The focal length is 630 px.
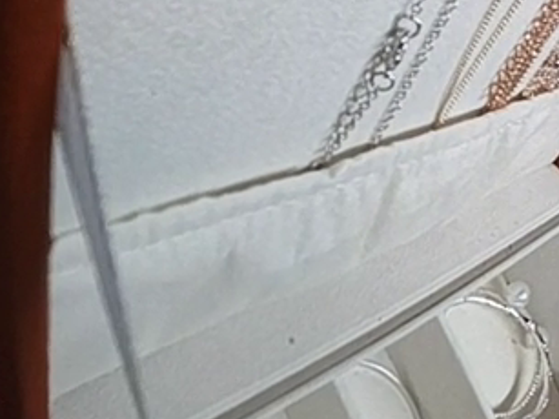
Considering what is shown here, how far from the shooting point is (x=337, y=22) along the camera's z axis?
8.6 centimetres

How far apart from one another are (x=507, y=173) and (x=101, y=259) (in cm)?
14.3

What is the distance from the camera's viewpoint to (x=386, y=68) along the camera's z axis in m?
0.104

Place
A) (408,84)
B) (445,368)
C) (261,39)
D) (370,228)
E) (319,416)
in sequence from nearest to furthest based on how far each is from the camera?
(261,39) → (408,84) → (370,228) → (319,416) → (445,368)

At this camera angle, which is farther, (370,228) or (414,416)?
(414,416)

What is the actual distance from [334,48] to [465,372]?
5.78 inches

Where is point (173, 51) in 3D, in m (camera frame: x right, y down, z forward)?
(-0.012, -0.018, 0.071)

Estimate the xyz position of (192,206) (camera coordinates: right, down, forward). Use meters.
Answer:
(-0.014, 0.000, 0.097)

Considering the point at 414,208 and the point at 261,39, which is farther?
the point at 414,208

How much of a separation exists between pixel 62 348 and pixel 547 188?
188 mm

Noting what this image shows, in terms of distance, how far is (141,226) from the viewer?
92mm

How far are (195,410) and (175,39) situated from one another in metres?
0.089

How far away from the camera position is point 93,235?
83mm

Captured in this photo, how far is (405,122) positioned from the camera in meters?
0.124

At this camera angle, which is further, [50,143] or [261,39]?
[261,39]

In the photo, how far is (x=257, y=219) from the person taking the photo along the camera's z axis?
0.110 m

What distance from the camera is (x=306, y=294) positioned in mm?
154

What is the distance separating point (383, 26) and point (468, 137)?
0.197 feet

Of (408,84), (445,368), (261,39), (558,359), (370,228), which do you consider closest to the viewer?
(261,39)

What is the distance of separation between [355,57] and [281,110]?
15 mm

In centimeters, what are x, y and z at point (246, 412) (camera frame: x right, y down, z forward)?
(-0.7, 4.6, 13.6)

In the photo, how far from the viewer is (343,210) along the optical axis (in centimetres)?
12.8

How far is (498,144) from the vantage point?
0.161 metres
